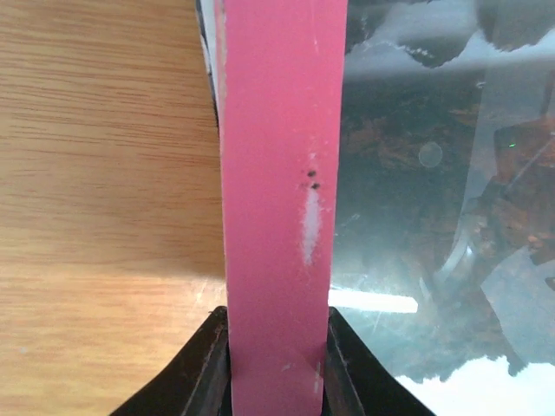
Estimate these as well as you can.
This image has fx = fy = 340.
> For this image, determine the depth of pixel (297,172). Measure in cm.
6.4 cm
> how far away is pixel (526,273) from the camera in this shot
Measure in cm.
11.7 cm
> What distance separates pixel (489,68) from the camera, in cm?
9.3 cm
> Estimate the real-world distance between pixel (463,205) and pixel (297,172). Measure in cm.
7.1 cm
